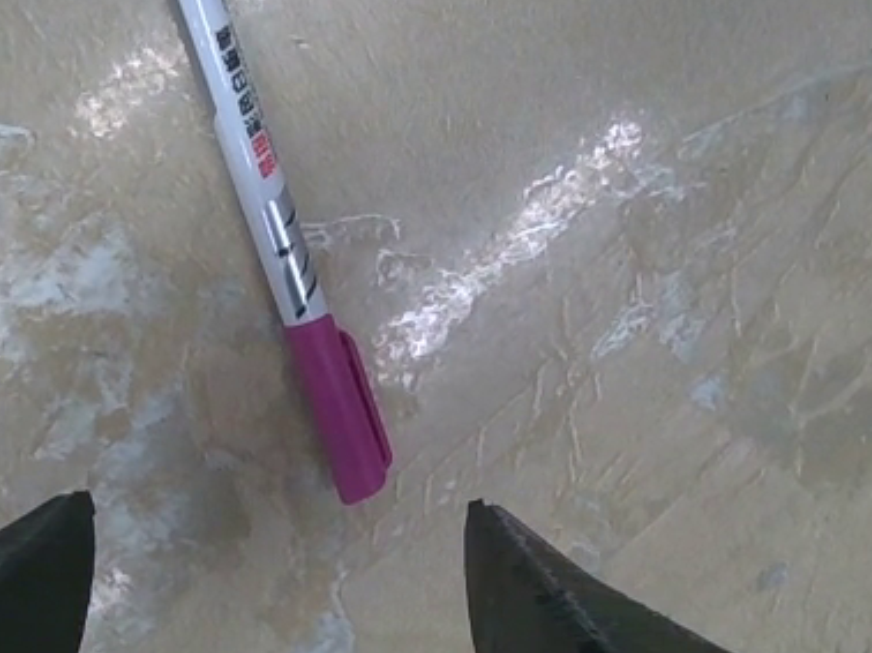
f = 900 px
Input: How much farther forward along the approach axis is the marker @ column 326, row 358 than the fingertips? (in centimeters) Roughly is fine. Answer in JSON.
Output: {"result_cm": 5}
